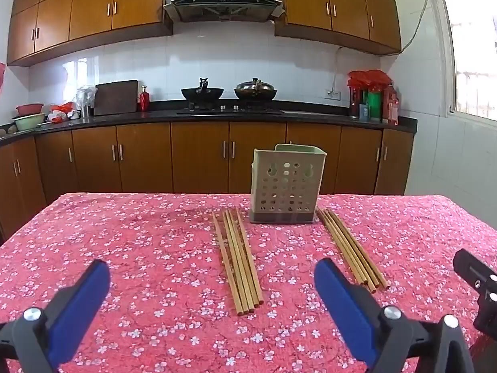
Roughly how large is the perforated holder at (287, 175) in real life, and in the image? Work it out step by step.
Physical span: about 15.7 cm
Edges: (286, 224), (290, 144)
Apparent span = sqrt((290 - 286)^2 + (224 - 144)^2) = 80 px
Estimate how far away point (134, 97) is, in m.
1.941
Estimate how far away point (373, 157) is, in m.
1.577
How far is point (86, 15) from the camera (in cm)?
139.6
